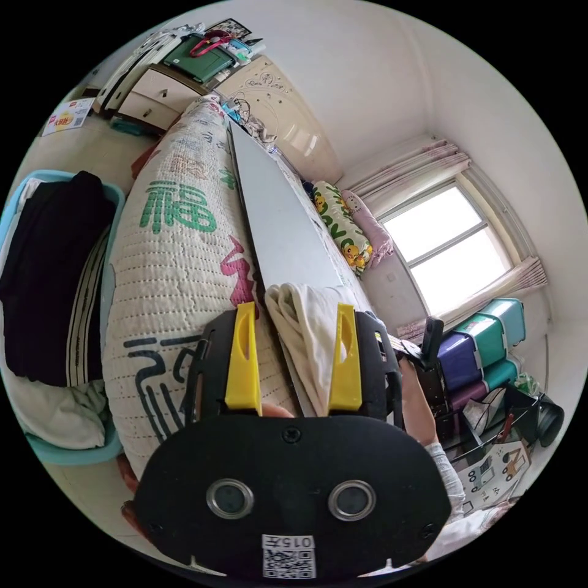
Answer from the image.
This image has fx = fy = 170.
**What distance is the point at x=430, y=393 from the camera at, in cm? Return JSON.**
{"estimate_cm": 126.1}

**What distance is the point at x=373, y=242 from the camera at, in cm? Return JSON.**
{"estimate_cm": 191.5}

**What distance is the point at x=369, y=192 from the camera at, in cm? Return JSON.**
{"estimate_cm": 238.8}

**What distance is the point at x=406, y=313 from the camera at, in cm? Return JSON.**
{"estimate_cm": 215.5}

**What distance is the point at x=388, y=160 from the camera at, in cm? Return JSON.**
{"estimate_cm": 216.5}

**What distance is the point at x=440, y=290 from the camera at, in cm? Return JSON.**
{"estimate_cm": 205.9}

